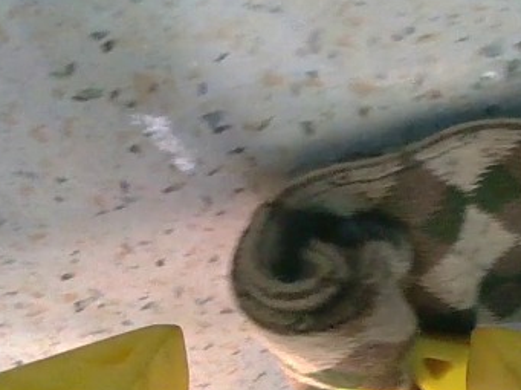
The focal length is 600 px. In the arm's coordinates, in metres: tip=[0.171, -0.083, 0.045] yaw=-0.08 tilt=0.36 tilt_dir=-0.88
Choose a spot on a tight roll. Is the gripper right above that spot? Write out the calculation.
Tight roll: pixel (318, 285)
Going straight down, the gripper lands at: (310, 299)
Error right in the image: about 0.002 m
Error up in the image: about 0.003 m
Image right, in the arm's axes = (cos(yaw), sin(yaw)) = (cos(-0.08), sin(-0.08)) = (0.997, -0.080)
Image up, in the arm's axes = (-sin(yaw), cos(yaw)) = (0.080, 0.997)
Move = error right * image right + error up * image up = 0.002 * (0.997, -0.080) + 0.003 * (0.080, 0.997) = (0.002, 0.003) m
Goal = tip + move = (0.171, -0.083) + (0.002, 0.003) = (0.173, -0.080) m
Distance to move = sqrt(0.002^2 + 0.003^2) = 0.004 m
Lined up (within 0.02 m)? 0.004 < 0.02, so yes
